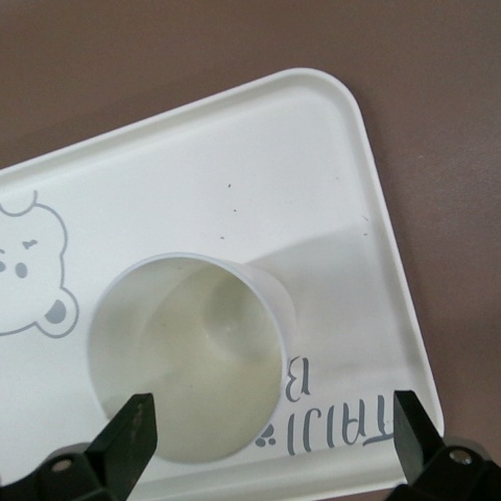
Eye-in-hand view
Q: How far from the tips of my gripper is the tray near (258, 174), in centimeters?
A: 11.8cm
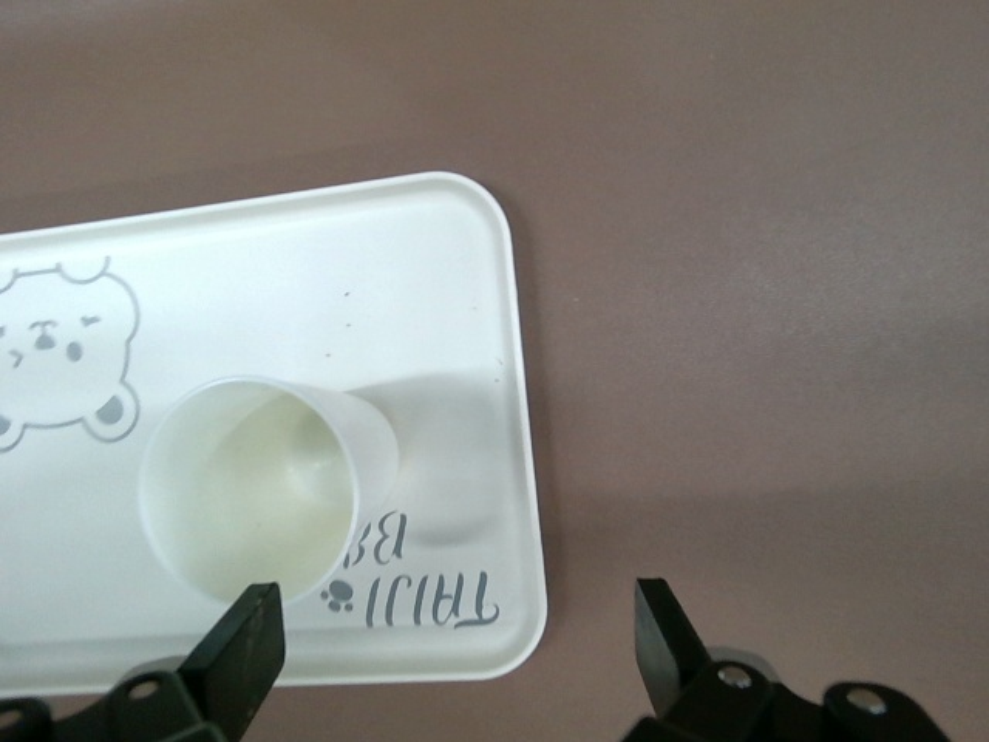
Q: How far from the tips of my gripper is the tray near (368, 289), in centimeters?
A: 15.4cm
